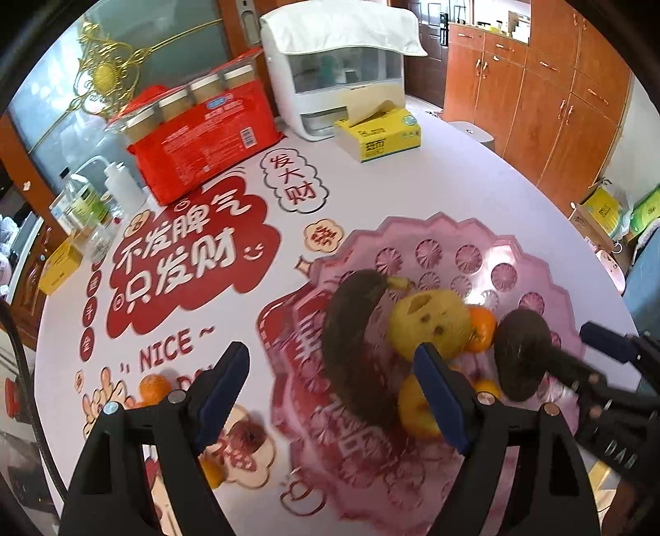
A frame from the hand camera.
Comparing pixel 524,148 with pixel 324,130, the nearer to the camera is pixel 324,130.
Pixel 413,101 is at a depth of 2.232 m.
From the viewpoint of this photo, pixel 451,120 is 1.644 m away.
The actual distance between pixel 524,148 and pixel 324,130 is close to 1.627 m.
